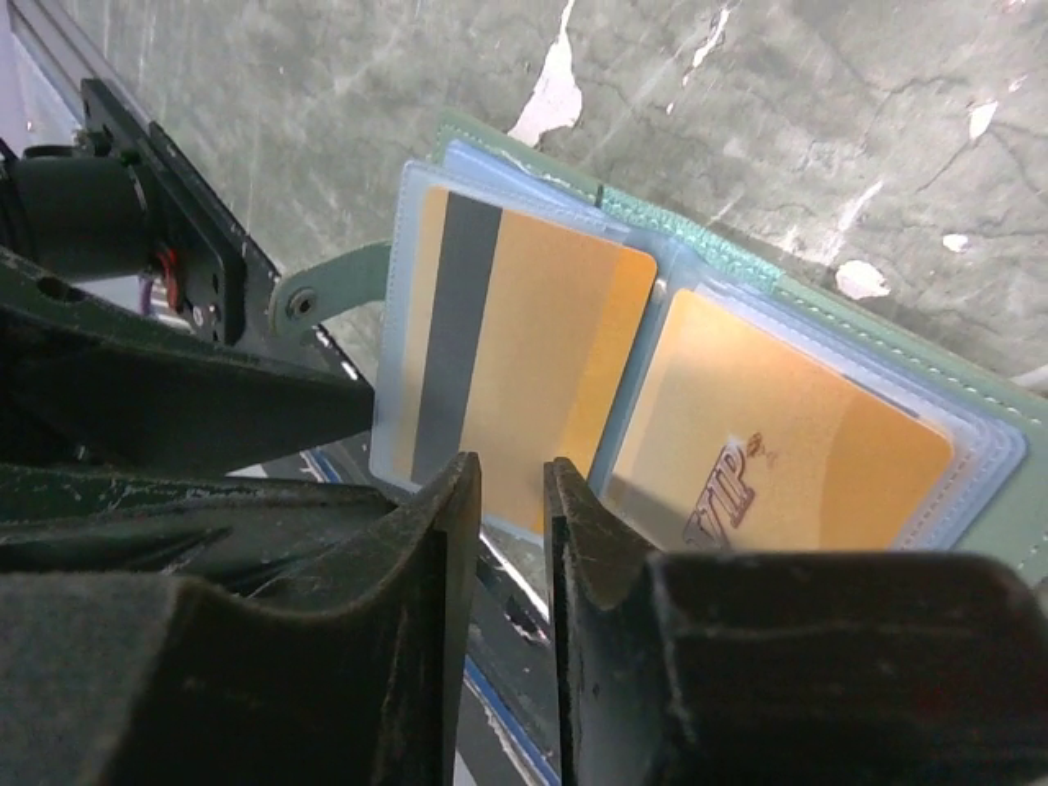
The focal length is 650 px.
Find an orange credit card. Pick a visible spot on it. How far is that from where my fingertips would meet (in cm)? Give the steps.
Where the fingertips would meet: at (522, 461), depth ≈ 14.9 cm
Orange credit card: at (755, 449), depth ≈ 12.2 cm
Forward = object depth - fingertip depth = 12.2 - 14.9 = -2.7 cm
Right of the fingertips ≈ 4.5 cm
Down from the fingertips ≈ -0.5 cm
Straight-line distance = √(forward² + right² + down²) = √((-2.7)² + 4.5² + (-0.5)²) = 5.3 cm
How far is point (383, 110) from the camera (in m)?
0.195
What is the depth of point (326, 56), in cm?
20.9
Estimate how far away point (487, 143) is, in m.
0.165
